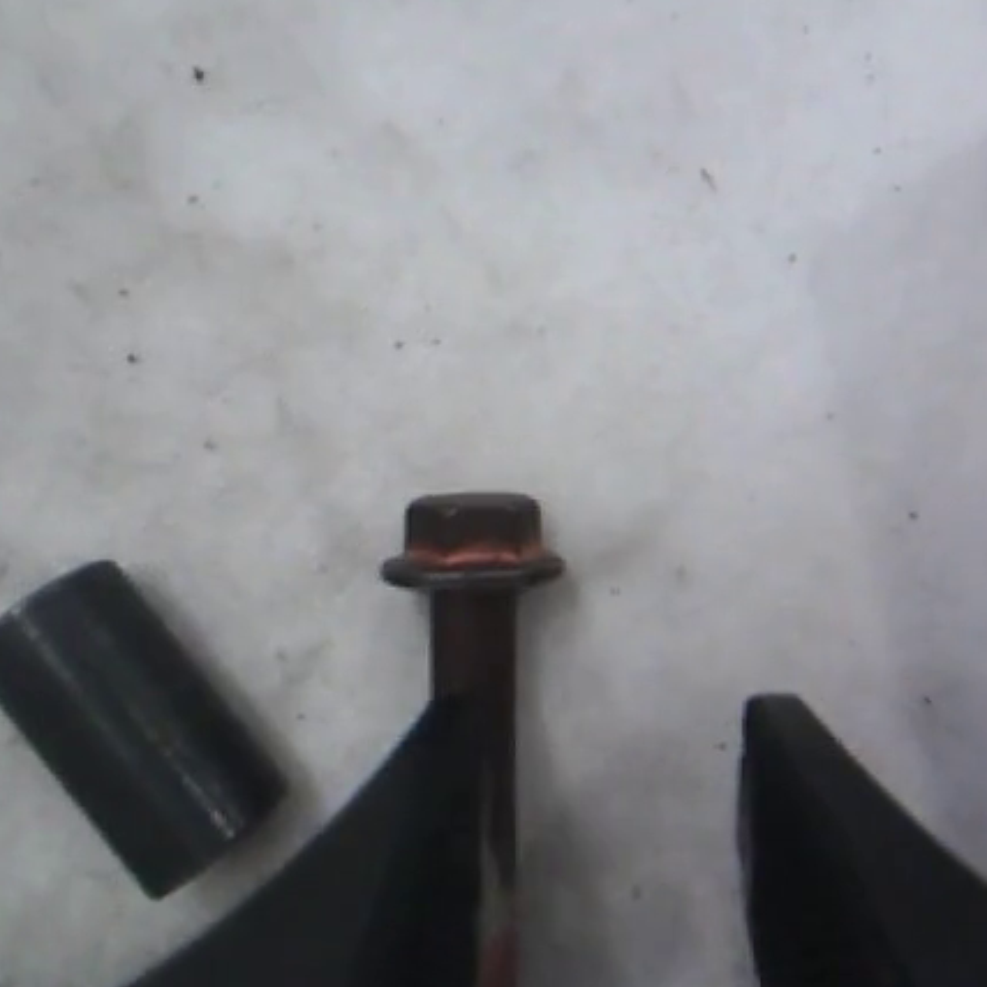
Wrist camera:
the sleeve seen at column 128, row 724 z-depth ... 11.8 centimetres
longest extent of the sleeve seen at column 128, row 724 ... 3.4 centimetres
